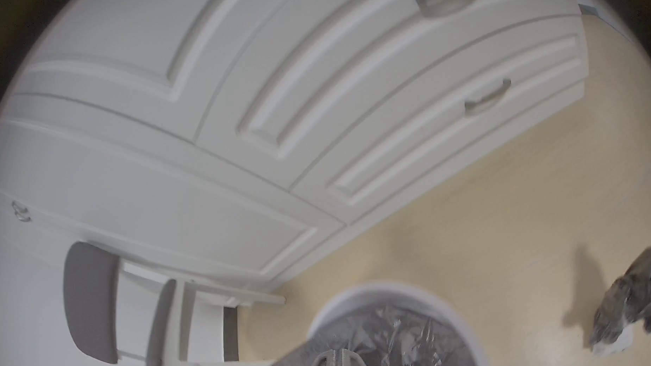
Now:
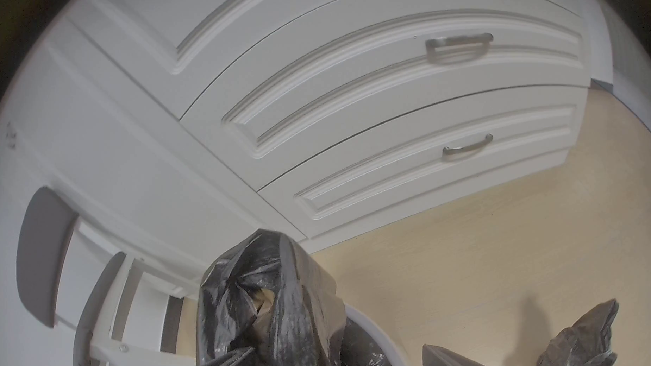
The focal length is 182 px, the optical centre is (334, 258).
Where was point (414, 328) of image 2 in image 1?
[471, 296]
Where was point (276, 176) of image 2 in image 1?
[303, 170]
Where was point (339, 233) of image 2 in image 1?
[377, 213]
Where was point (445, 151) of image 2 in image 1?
[467, 105]
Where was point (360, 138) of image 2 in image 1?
[378, 111]
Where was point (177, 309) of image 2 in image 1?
[233, 318]
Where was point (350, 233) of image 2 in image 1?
[388, 211]
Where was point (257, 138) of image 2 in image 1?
[276, 138]
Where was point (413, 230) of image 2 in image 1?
[452, 194]
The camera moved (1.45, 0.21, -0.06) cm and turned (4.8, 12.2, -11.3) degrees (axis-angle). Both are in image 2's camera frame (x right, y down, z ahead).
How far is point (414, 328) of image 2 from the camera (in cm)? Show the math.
In image 1: (471, 296)
Lens distortion: too large to triangulate
Depth ≈ 33.5 cm
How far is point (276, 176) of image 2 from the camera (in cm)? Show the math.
In image 1: (303, 170)
Lens distortion: too large to triangulate
Depth ≈ 29.5 cm
